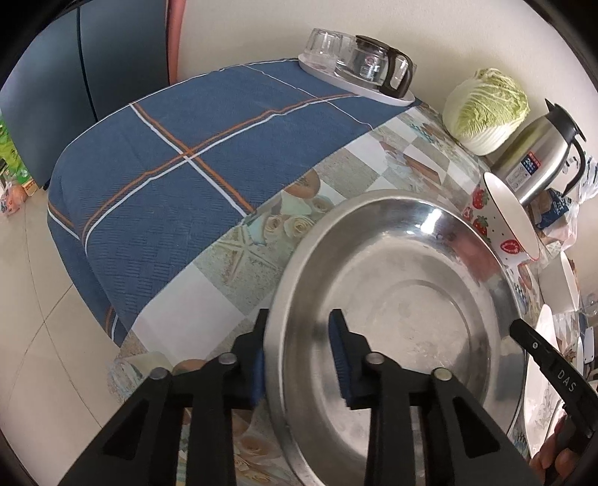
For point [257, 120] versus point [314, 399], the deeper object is point [257, 120].
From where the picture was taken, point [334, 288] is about 5.6 in away.
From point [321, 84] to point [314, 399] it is 16.9 in.
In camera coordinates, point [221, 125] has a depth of 8.0 in.
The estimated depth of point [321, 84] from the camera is 12.3 in.
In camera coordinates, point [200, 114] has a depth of 8.2 in.
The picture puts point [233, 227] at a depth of 6.0 in.
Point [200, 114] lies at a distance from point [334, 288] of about 9.3 in.
